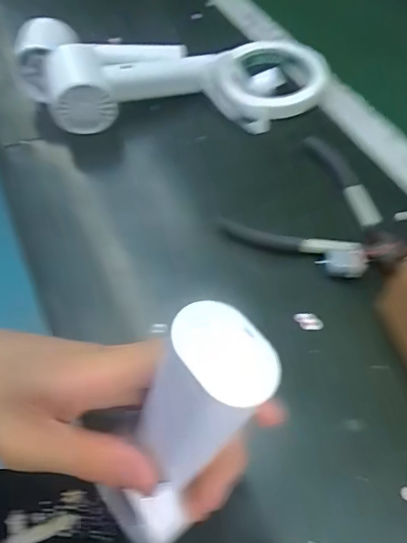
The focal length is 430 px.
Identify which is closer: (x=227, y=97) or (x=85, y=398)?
(x=85, y=398)

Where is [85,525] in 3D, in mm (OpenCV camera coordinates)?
(-105, 225, 380)

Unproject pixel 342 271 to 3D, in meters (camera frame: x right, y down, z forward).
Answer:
(0.100, 0.000, 0.310)

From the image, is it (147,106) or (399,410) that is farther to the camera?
(147,106)

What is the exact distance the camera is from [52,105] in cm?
40.7

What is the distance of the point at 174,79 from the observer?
0.401 metres

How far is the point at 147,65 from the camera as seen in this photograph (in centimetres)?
39.0

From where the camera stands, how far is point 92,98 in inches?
14.22

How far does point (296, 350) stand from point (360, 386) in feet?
0.150

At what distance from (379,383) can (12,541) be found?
0.333 meters

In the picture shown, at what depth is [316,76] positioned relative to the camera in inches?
15.88

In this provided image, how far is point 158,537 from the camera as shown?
7.78 inches

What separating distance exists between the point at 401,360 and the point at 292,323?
0.241 ft

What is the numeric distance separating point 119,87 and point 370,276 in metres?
0.276

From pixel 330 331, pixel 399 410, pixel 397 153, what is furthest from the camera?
pixel 397 153

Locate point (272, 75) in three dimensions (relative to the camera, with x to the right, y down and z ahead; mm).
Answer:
(66, -186, 406)

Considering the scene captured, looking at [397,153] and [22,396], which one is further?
[397,153]

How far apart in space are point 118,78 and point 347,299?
0.280 m

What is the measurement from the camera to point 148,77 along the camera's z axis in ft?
1.297

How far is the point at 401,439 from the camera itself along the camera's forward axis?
25.8cm

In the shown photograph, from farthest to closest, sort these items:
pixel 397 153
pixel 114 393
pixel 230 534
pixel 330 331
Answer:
1. pixel 397 153
2. pixel 330 331
3. pixel 230 534
4. pixel 114 393

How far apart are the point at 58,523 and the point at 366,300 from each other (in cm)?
32.5

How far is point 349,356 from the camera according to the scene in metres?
0.286
